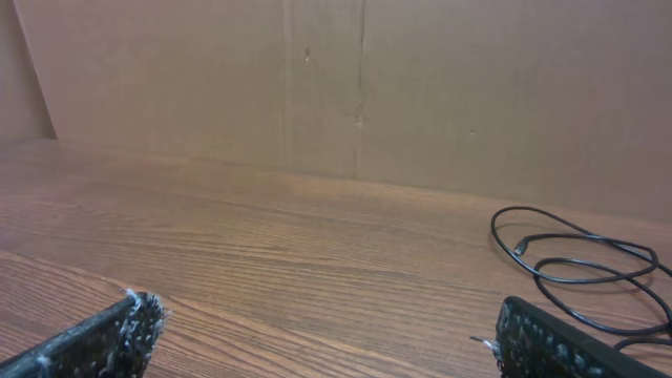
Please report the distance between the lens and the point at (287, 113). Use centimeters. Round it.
66
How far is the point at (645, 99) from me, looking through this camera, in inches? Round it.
19
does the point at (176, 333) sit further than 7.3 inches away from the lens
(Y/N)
Y
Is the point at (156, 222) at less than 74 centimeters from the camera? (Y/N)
Y
